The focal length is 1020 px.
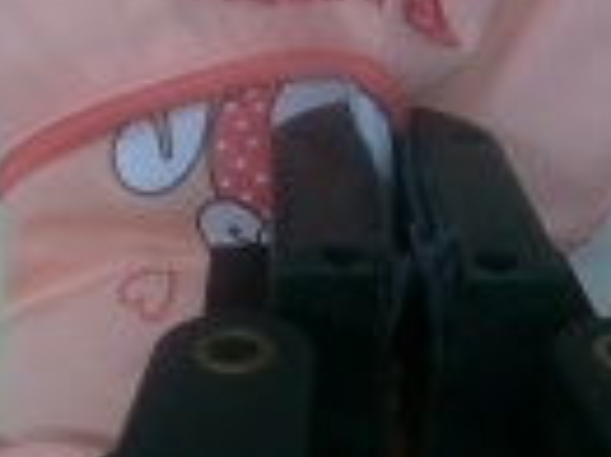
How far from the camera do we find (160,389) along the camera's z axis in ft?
0.227

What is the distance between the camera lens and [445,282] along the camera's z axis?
0.081 metres

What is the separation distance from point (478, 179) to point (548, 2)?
0.107ft

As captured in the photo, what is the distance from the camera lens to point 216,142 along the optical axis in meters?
0.108

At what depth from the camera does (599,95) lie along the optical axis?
113 millimetres

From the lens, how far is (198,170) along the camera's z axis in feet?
0.355

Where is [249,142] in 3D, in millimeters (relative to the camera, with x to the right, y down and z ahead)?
(-6, -9, 108)

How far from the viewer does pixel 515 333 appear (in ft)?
0.258

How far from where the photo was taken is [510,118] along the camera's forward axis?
0.116 meters

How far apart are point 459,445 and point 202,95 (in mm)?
48

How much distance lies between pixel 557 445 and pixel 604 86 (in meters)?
0.053

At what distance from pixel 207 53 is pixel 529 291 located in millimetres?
48

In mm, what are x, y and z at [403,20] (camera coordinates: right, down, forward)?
(11, -23, 112)

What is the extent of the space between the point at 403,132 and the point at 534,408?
3.8 cm

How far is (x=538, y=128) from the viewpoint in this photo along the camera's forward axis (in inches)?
4.53

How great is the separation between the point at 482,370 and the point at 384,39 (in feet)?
0.150

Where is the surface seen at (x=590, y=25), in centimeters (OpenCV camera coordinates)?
(3.2, -2.3, 11.2)

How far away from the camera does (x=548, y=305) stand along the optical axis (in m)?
0.078
